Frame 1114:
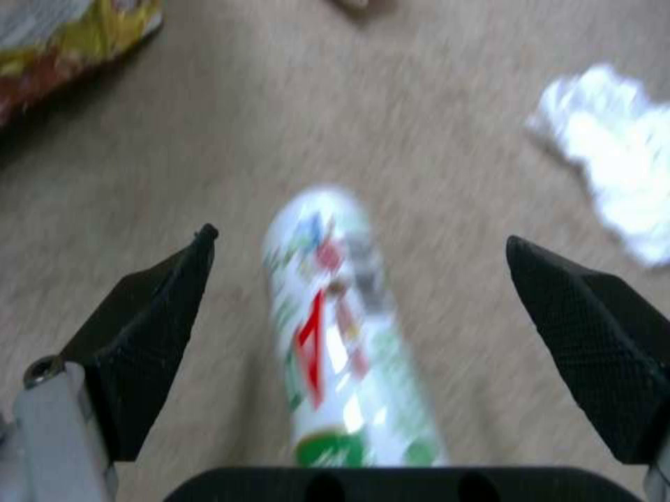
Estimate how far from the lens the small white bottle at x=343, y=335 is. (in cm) 11.3 cm
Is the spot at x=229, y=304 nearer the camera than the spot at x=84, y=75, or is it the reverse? the spot at x=229, y=304
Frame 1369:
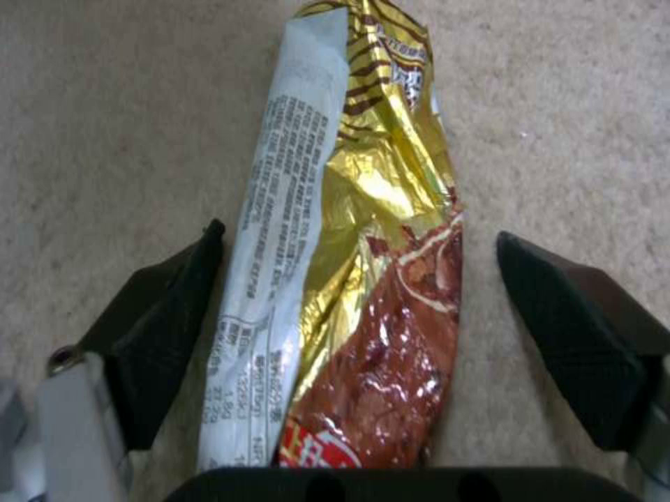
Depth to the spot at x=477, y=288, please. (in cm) 11.6 cm
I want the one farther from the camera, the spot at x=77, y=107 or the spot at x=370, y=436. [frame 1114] the spot at x=77, y=107
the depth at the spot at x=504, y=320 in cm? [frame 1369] 11.3 cm
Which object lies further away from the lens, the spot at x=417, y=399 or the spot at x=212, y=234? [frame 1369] the spot at x=212, y=234
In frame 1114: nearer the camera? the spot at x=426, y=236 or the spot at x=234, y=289 the spot at x=234, y=289
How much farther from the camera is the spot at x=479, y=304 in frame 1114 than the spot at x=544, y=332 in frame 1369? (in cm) 8.4 cm
